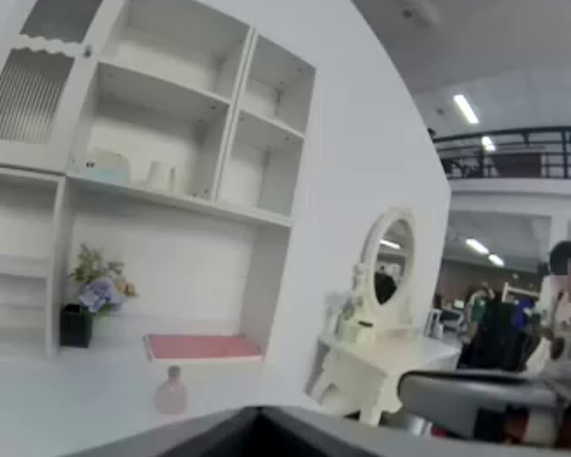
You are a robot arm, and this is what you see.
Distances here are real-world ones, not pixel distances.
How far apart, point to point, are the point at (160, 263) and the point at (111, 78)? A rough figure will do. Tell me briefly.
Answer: It comes to 29 inches.
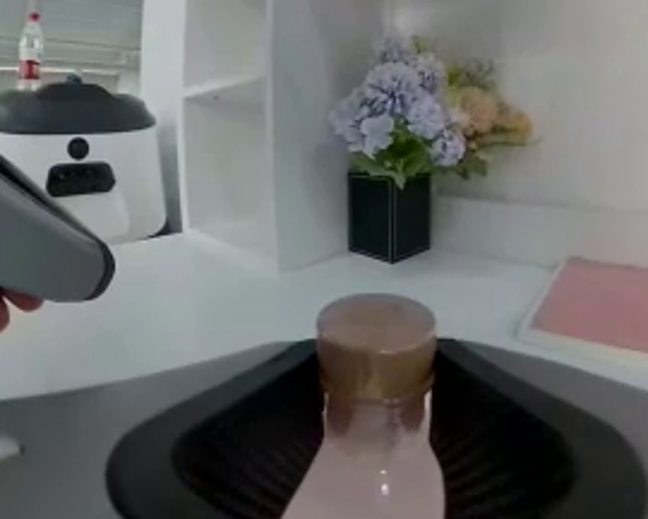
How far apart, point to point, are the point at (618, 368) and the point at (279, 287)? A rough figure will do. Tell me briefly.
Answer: It comes to 15 inches.
